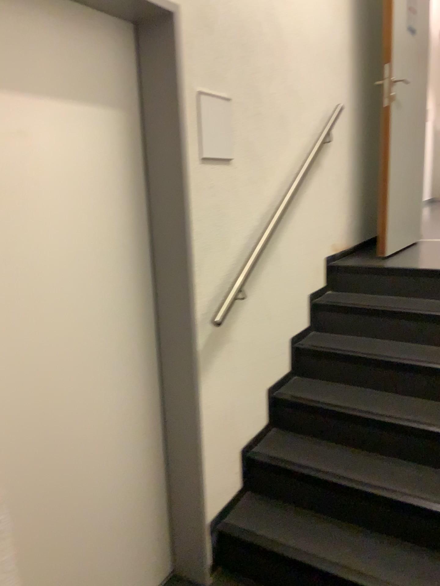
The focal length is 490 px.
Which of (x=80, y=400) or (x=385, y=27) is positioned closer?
(x=80, y=400)

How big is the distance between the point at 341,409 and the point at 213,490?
2.12 feet

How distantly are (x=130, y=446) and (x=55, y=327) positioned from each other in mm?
561

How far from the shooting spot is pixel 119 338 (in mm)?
1589

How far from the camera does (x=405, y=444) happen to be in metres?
2.00

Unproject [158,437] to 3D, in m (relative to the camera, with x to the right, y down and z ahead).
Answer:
(-0.22, 0.55, 1.79)

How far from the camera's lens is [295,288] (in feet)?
8.36

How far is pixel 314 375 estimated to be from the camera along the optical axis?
2.43 metres

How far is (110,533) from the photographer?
63.7 inches

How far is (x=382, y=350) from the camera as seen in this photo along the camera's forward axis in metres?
2.33

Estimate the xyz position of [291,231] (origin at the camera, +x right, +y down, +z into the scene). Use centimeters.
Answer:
(36, -28, 242)

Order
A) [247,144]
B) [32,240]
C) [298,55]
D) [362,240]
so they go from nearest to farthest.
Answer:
[32,240] < [247,144] < [298,55] < [362,240]

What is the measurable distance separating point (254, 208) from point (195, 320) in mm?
614

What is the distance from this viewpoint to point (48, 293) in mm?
1331

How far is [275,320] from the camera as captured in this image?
7.66 feet

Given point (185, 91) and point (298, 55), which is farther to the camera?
point (298, 55)

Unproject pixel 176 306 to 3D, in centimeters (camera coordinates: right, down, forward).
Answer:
(-14, 7, 165)

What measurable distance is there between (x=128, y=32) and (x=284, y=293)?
1.36 meters

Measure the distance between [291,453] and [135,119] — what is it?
1.48 m

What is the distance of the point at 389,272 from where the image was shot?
9.14ft

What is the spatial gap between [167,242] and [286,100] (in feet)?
3.64

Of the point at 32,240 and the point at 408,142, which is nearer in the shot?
the point at 32,240

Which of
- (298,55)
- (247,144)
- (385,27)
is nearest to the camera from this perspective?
(247,144)
